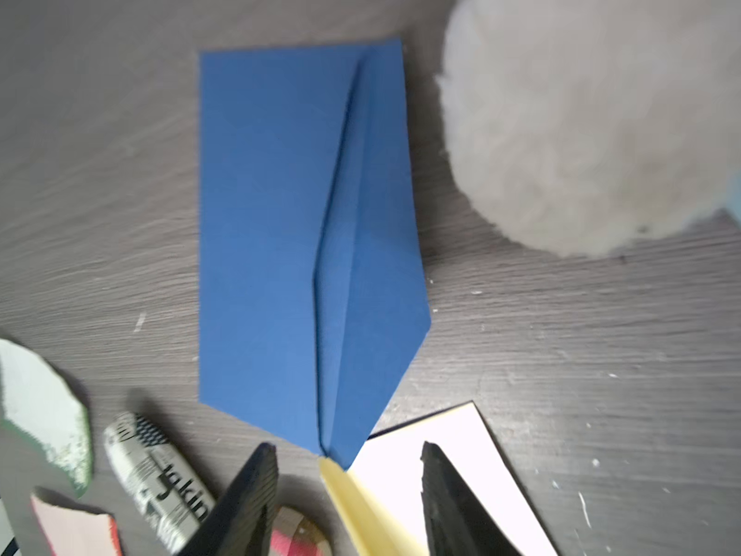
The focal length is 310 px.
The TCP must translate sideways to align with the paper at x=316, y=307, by 2.4 centimetres to the left.
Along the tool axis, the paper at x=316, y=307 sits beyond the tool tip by 9.4 centimetres.
